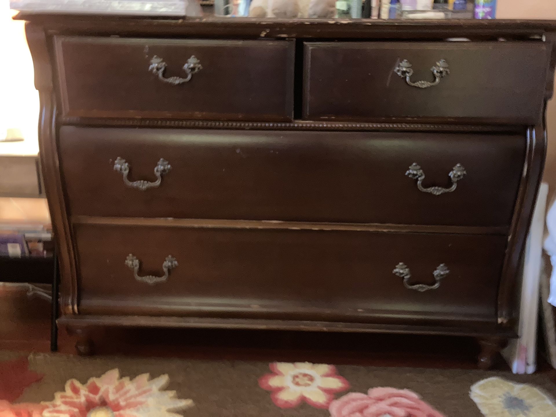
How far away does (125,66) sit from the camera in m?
0.81

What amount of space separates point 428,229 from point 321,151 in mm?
293

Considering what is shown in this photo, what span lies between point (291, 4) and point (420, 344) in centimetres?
93

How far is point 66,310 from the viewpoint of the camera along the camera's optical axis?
0.97 m

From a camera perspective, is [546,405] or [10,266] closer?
[546,405]

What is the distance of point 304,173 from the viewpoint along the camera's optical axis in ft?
2.85

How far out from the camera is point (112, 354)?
3.51 feet

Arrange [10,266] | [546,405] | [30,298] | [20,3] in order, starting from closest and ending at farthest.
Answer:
[20,3] → [546,405] → [10,266] → [30,298]

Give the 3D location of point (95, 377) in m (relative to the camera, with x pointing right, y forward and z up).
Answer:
(-0.43, 0.99, -0.40)

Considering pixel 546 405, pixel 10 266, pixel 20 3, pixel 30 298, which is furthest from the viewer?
pixel 30 298

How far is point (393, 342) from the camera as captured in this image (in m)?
1.14

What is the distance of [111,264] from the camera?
95cm

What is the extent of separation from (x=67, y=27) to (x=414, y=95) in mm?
685

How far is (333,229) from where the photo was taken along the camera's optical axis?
911 mm

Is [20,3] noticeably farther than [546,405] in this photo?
No

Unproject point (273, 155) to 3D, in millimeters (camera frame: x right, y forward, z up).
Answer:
(-9, 856, 109)

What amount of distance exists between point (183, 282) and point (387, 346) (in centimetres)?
58

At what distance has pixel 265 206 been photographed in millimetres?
894

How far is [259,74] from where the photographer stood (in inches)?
31.8

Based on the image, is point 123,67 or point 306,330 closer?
point 123,67

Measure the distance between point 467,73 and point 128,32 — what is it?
66 cm

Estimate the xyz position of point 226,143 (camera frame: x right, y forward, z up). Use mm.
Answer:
(-105, 853, 133)

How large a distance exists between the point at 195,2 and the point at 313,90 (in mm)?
343
